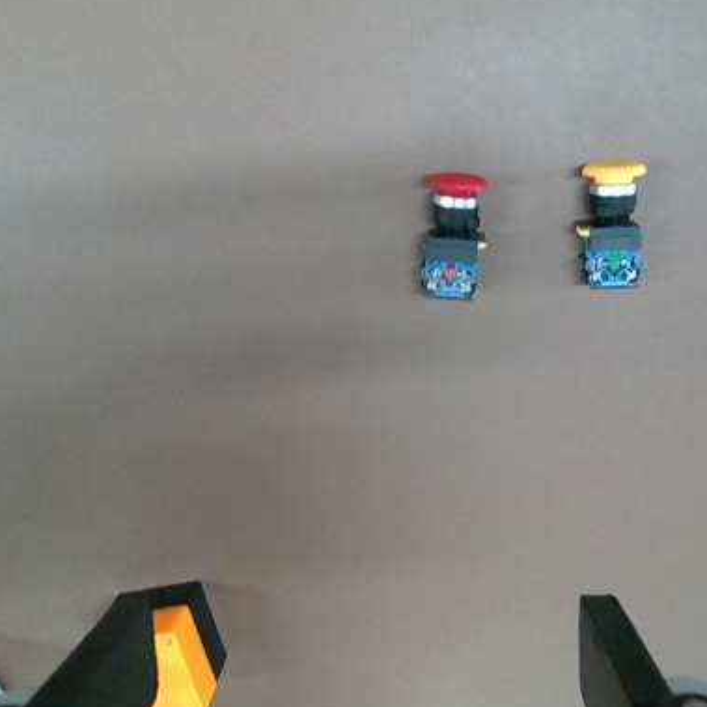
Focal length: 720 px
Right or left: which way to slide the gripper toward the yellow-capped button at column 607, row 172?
It's right for the yellow-capped button at column 607, row 172.
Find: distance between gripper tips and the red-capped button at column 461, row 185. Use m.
It measures 0.320 metres.
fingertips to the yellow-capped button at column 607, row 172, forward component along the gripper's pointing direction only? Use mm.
Close to 288 millimetres.
